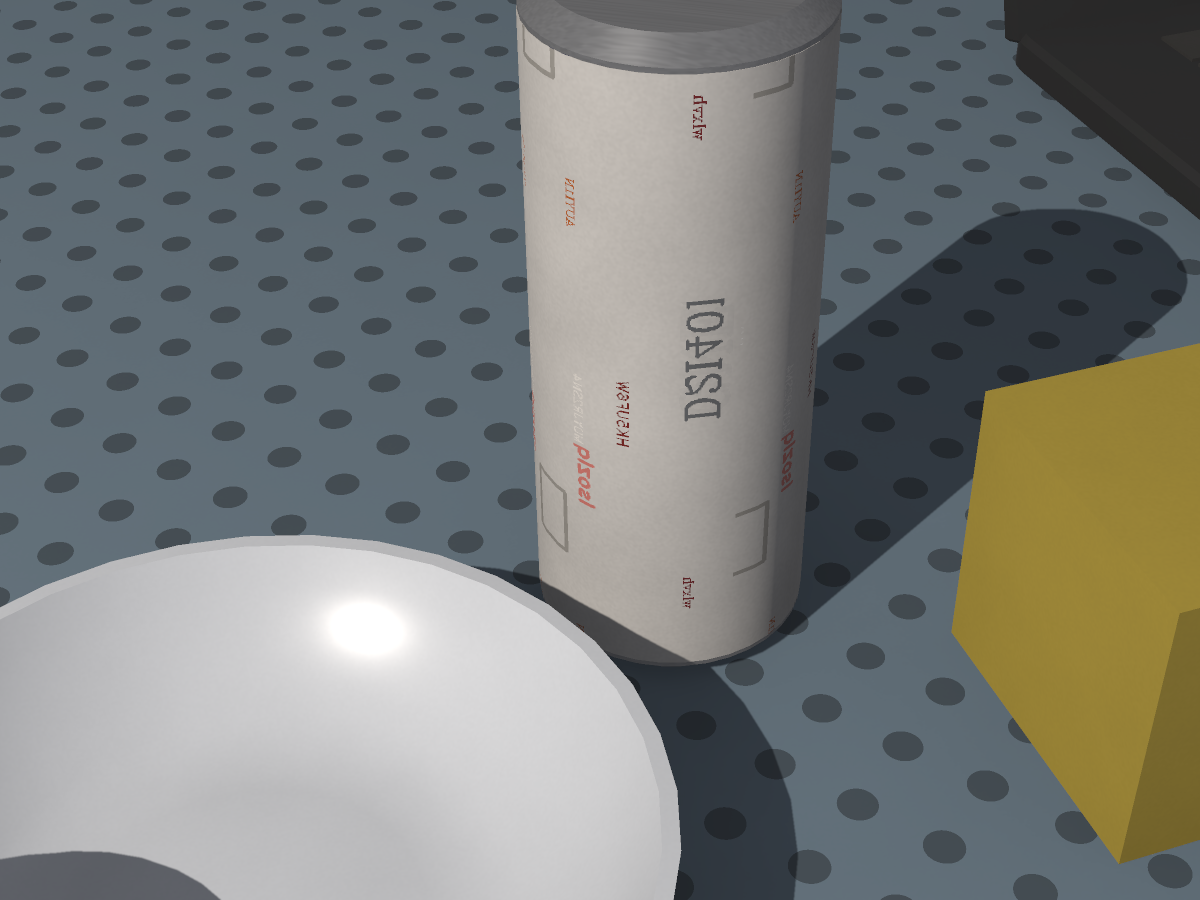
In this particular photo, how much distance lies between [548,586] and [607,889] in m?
0.082

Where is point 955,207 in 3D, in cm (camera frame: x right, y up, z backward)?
(9.6, 6.6, -50.5)

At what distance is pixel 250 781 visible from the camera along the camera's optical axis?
1.110ft

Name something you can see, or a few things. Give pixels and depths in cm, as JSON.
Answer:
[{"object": "can", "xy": [674, 309], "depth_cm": 31.0}]

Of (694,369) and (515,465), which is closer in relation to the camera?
(694,369)

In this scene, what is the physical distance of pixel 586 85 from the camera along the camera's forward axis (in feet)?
0.952

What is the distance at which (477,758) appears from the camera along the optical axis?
0.335 meters

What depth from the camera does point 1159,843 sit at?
32.6cm

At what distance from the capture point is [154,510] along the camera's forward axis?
0.406 metres

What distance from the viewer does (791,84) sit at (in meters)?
0.292

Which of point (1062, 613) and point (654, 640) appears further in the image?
point (654, 640)

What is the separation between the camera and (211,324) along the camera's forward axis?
18.26 inches

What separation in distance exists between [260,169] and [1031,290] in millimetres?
215

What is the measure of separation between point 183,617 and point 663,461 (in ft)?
0.316

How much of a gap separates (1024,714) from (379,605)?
123 mm

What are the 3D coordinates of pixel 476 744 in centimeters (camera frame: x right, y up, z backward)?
(-2.2, -5.3, -33.6)

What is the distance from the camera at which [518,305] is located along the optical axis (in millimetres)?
469

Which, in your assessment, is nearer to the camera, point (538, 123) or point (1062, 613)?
point (538, 123)
